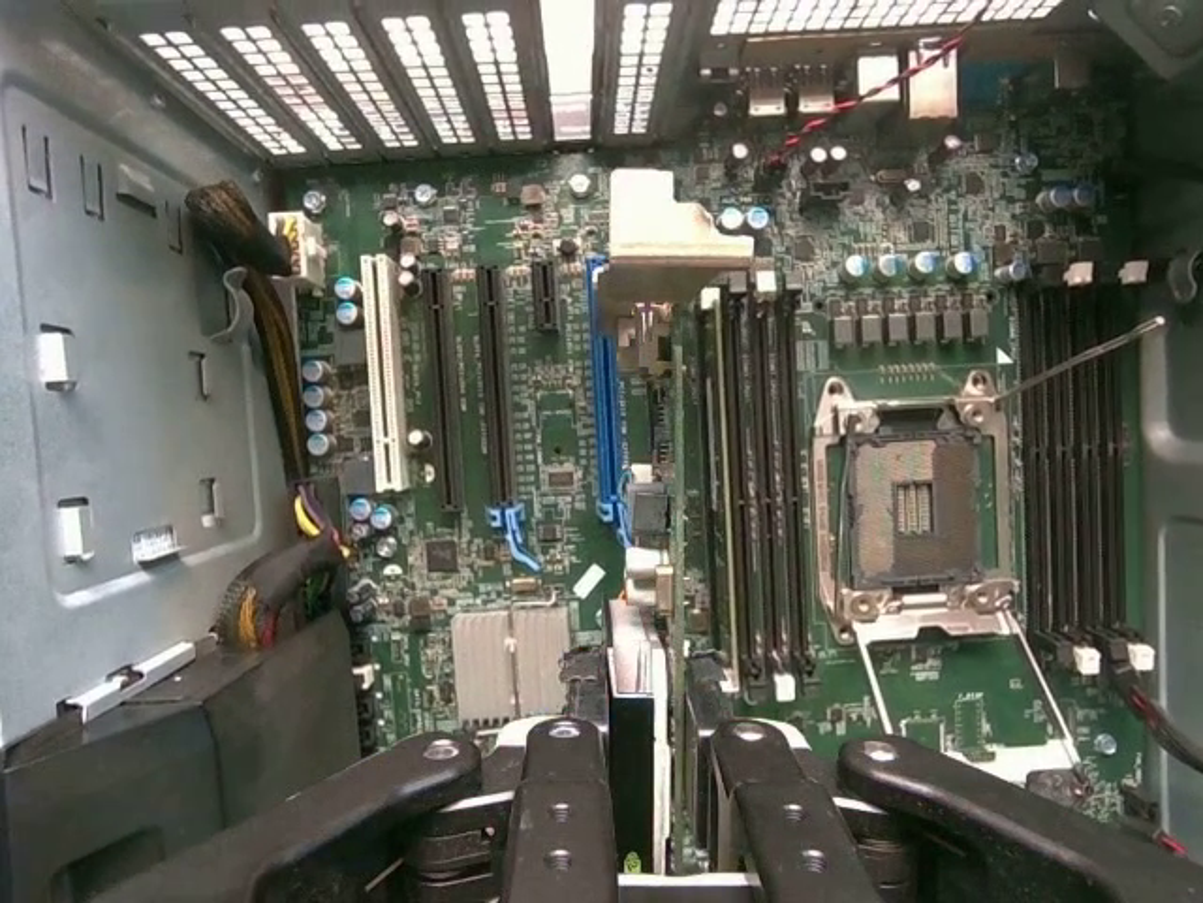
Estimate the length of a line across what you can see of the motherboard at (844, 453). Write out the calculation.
Physical size ≈ 30.6 cm
Endpoints: (338, 482), (1130, 438)
Size in the image = √((1130 − 338)² + (482 − 438)²) = 793 px
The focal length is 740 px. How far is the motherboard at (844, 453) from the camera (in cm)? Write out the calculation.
Depth = focal length × physical size ÷ size in the image = 740 × 30.6 ÷ 793 = 28.6 cm
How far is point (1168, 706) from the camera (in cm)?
28.2
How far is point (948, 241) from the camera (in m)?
0.28
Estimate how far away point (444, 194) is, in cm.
27.9
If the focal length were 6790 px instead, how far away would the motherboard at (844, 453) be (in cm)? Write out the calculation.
Depth = focal length × physical size ÷ size in the image = 6790 × 30.6 ÷ 793 = 262.0 cm
